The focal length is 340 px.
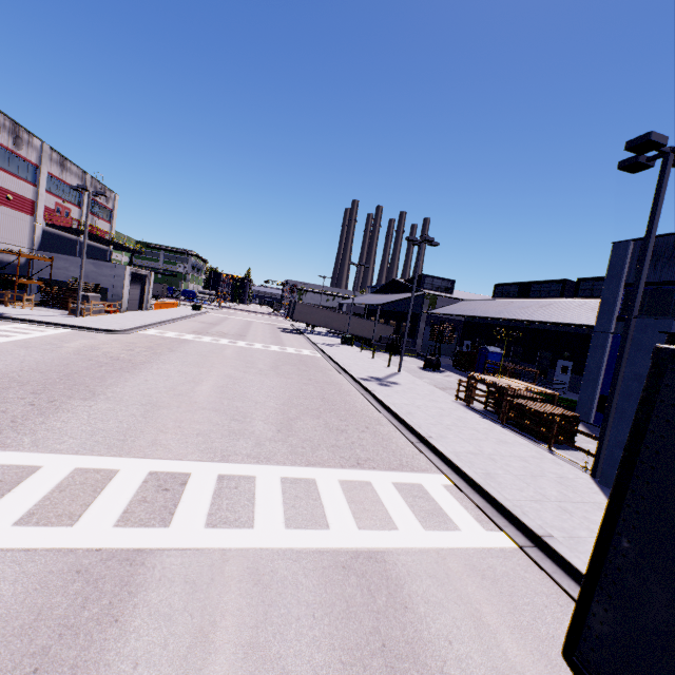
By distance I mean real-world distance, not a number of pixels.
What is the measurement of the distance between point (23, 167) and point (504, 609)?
43.7m

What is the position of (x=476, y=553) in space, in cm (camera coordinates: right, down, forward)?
(260, 404, 632)

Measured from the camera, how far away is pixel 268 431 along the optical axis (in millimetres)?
10508

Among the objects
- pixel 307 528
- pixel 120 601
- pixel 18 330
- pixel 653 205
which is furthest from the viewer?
pixel 18 330

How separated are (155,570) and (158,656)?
1284mm

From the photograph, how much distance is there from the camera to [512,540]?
22.6 feet

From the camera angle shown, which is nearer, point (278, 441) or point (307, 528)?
point (307, 528)

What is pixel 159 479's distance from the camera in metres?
7.04

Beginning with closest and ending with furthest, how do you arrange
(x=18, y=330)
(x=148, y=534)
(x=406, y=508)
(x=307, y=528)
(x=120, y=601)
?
1. (x=120, y=601)
2. (x=148, y=534)
3. (x=307, y=528)
4. (x=406, y=508)
5. (x=18, y=330)

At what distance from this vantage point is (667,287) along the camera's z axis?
16.2 m

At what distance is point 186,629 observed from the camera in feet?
13.3

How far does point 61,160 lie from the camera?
34719 millimetres

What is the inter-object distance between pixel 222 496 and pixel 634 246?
22649 mm

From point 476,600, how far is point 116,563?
17.6 feet

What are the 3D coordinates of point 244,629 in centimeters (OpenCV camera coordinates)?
(-115, 360, 416)

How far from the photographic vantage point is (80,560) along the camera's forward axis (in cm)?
476

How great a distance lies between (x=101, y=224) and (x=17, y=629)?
173 ft

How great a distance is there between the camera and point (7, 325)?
66.8 ft

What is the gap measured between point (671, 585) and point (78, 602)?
5964mm

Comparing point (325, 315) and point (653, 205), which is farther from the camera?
point (325, 315)

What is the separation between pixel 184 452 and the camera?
8.31 m

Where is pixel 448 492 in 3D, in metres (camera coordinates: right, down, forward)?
(2.81, 3.91, 8.53)

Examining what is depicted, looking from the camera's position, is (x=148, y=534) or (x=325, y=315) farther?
(x=325, y=315)
